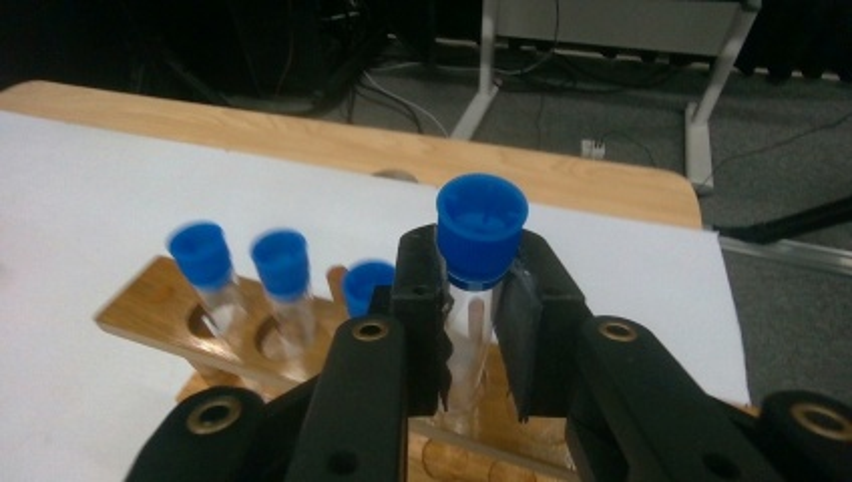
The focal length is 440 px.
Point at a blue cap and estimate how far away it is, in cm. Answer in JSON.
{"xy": [469, 191], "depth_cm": 7.9}
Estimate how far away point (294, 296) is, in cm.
13.7
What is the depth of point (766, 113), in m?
1.56
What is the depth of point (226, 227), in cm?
32.3
